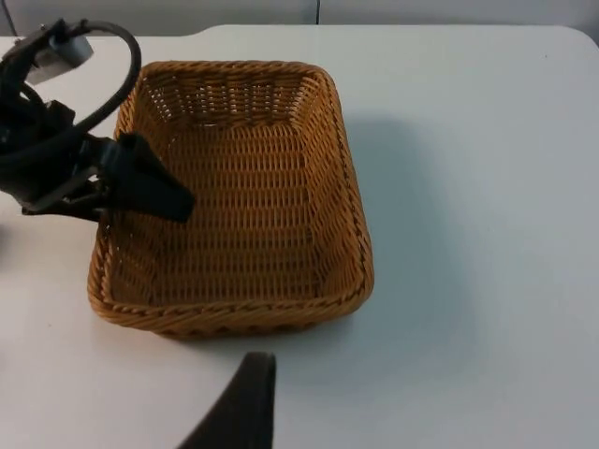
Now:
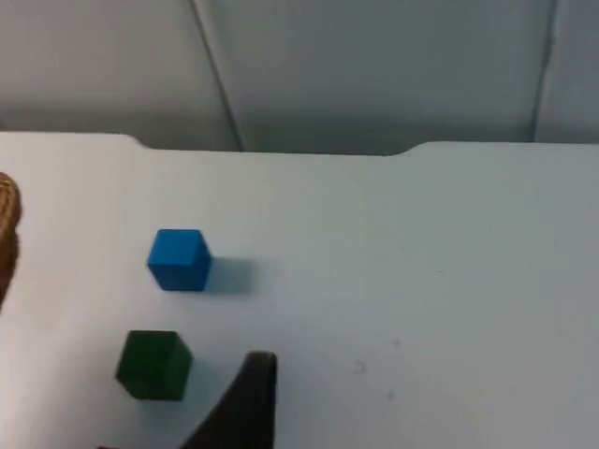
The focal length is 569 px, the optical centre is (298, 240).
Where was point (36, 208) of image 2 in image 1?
out of view
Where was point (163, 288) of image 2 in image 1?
out of view
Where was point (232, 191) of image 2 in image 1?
out of view
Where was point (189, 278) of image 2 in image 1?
out of view
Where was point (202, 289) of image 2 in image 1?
out of view
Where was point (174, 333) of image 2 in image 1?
out of view
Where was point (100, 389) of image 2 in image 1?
out of view
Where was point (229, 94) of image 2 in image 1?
out of view
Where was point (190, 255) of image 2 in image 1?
out of view
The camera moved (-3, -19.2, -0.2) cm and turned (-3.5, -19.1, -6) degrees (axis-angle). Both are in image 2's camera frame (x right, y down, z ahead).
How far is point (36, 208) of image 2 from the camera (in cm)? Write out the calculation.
In image 1: out of view, so can't triangulate
Estimated depth ≈ 74.7 cm
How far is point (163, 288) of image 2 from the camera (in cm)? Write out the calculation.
In image 1: out of view, so can't triangulate
Estimated depth ≈ 62.6 cm
